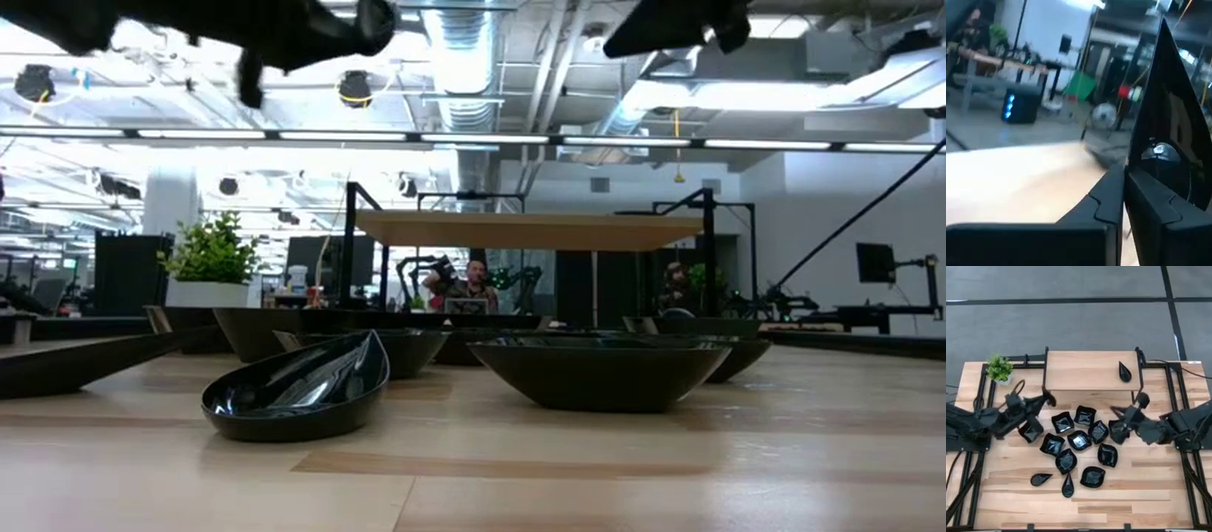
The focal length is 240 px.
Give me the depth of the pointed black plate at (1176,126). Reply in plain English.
118 mm.
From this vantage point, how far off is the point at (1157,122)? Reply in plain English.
About 114 mm.
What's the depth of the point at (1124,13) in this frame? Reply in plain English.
I'd estimate 4559 mm.
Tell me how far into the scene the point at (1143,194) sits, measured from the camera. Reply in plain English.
Roughly 74 mm from the viewpoint.
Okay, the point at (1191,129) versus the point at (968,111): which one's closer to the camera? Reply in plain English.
That would be the point at (1191,129).
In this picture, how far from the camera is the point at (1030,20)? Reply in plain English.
Roughly 4373 mm.
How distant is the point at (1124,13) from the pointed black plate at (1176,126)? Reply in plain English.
Approximately 5072 mm.
